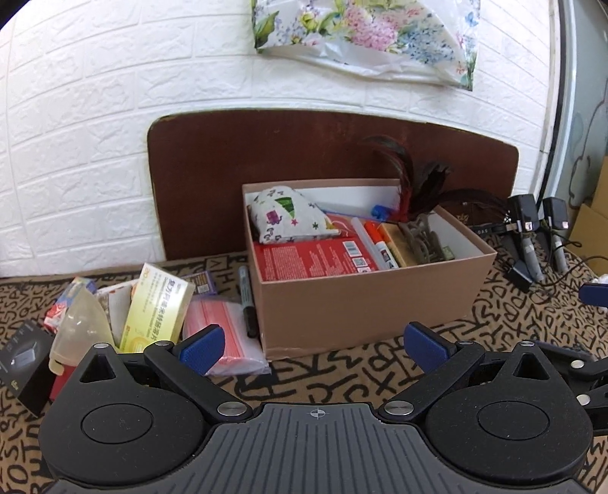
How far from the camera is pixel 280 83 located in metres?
0.405

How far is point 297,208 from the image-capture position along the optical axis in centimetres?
37.1

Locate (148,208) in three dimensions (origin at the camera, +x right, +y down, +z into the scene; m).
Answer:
(-0.296, -0.087, 0.437)

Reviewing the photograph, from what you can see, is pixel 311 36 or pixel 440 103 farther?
pixel 440 103

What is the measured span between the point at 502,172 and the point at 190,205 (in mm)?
748

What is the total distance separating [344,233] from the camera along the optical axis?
406 millimetres

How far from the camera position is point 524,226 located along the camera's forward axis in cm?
45.0

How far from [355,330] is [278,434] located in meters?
0.275

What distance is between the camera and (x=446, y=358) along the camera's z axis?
96 millimetres

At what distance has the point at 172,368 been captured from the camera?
0.077m

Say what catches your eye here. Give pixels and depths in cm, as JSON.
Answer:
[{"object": "dark brown board", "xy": [304, 152], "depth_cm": 46.1}, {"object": "cardboard box", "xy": [365, 304], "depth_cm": 29.5}]

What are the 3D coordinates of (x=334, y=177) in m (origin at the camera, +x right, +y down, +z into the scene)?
(0.034, -0.145, 0.501)

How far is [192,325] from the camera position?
0.947 ft

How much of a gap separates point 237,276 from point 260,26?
396mm

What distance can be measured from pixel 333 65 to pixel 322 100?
6.8cm

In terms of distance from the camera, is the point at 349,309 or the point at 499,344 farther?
the point at 499,344

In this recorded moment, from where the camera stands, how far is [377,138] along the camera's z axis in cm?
37.5

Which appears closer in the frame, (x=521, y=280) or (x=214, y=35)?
(x=214, y=35)
